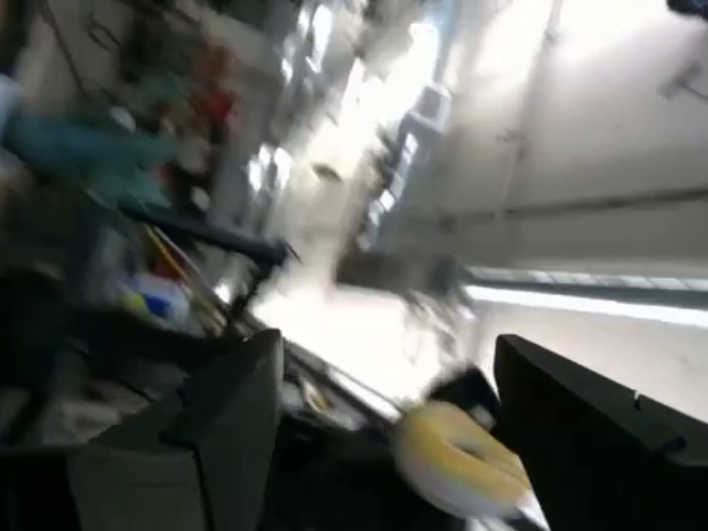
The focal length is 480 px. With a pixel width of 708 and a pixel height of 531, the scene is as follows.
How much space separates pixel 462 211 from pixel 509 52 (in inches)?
36.58

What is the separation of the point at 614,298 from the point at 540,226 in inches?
20.70

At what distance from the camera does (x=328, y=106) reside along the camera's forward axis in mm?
3395

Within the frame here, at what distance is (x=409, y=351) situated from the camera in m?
2.789

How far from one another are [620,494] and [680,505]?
1.1 cm

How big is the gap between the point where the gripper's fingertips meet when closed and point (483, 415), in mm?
189

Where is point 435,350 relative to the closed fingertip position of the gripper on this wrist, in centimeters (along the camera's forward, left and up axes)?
(252.9, -44.1, -44.9)

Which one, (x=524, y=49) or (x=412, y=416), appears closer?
(x=412, y=416)

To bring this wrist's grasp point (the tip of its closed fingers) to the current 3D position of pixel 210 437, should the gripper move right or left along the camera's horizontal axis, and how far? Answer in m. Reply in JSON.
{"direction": "left", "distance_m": 0.028}

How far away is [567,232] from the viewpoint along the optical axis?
2.158 metres

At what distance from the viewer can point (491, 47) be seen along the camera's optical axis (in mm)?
2809

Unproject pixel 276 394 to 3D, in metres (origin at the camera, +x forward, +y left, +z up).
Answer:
(0.093, 0.015, -0.025)

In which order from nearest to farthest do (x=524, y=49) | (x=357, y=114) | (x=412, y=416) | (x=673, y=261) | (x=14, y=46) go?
(x=412, y=416)
(x=14, y=46)
(x=673, y=261)
(x=524, y=49)
(x=357, y=114)

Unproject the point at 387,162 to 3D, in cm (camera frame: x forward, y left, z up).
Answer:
(318.3, -21.9, 68.0)

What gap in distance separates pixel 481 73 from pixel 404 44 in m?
0.637

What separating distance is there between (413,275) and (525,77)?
1.255m

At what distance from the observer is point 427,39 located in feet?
10.025

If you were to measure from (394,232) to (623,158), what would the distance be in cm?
148.3

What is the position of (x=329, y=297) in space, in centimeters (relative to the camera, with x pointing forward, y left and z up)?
(362.5, 18.6, -24.1)

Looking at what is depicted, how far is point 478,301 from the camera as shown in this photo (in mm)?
2516

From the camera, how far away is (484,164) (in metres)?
2.664

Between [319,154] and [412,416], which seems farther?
[319,154]

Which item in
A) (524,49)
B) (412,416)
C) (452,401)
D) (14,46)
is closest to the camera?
(412,416)

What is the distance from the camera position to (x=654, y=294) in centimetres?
177.2

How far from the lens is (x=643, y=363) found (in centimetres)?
183.5

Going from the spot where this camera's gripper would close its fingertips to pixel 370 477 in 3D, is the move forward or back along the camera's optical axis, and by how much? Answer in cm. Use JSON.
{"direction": "forward", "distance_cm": 10.3}
